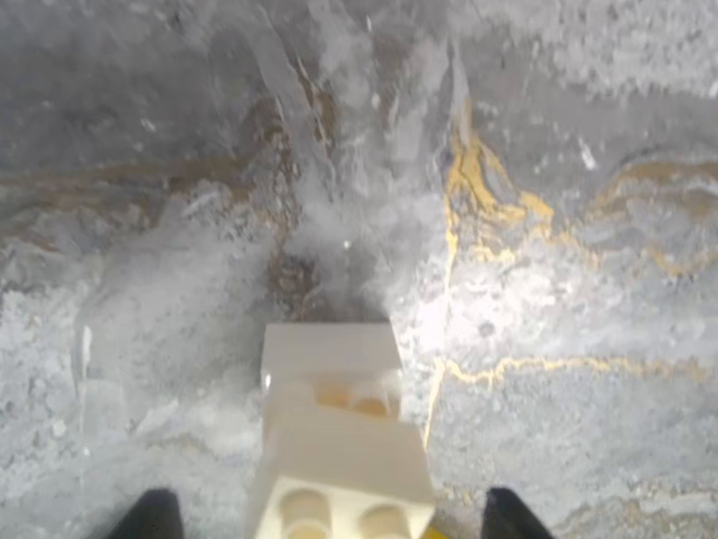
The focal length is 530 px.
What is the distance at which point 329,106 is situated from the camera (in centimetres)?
11.4

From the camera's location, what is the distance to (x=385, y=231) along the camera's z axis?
0.127 metres

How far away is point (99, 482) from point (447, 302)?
4.09 inches

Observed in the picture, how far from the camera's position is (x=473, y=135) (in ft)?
0.392

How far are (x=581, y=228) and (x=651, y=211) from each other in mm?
17

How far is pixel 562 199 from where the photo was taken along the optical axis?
12.7 cm

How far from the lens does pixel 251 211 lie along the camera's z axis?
0.399ft

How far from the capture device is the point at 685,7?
113 millimetres

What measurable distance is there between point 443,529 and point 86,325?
4.45 inches

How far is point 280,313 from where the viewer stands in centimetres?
13.2

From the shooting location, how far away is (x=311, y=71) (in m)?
0.111

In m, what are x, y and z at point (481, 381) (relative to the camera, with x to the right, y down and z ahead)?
(0.031, 0.027, 0.145)

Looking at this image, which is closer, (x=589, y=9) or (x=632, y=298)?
(x=589, y=9)

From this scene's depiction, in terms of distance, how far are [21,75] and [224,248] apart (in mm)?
54

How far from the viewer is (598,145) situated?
0.123m

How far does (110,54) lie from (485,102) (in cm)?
8.0

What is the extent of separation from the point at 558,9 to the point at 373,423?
8.9cm

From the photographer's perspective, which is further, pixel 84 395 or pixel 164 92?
pixel 84 395

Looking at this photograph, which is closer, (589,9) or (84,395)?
(589,9)

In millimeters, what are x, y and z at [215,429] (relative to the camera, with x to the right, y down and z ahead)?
(-39, 39, 144)

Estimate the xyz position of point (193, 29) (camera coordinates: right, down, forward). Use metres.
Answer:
(-0.034, -0.046, 0.106)
